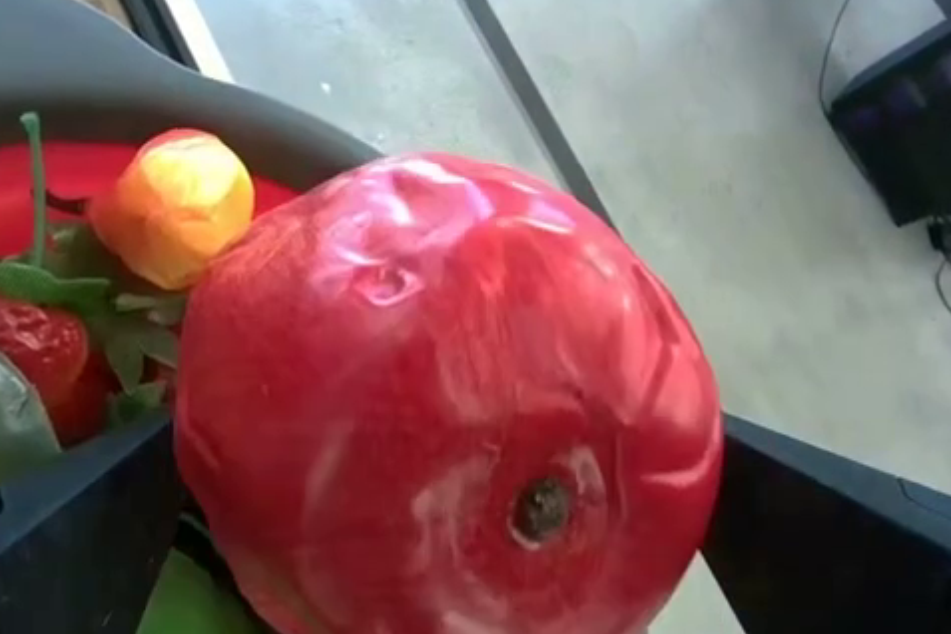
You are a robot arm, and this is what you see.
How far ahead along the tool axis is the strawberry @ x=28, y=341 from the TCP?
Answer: 0.5cm
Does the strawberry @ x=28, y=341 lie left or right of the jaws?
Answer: Left
